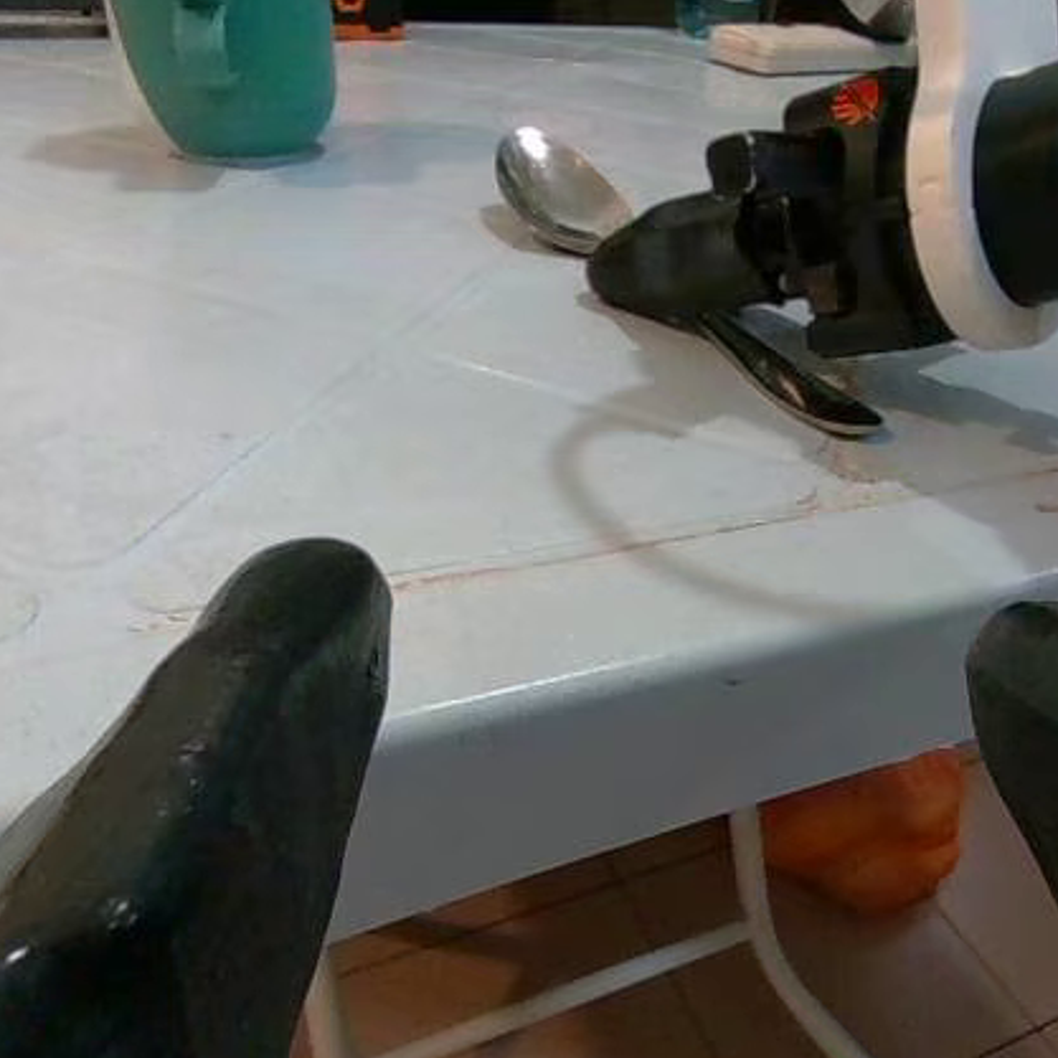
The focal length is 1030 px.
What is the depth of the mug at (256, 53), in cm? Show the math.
Actual span ~ 7.3 cm
Edges: (123, 53), (333, 53)
Apparent span = 333 - 123 = 210 px
Distance = focal length * actual span / apparent span = 1030 * 7.3 / 210 = 35.8 cm
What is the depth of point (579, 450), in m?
0.22
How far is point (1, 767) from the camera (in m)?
0.13
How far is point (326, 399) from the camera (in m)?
0.23
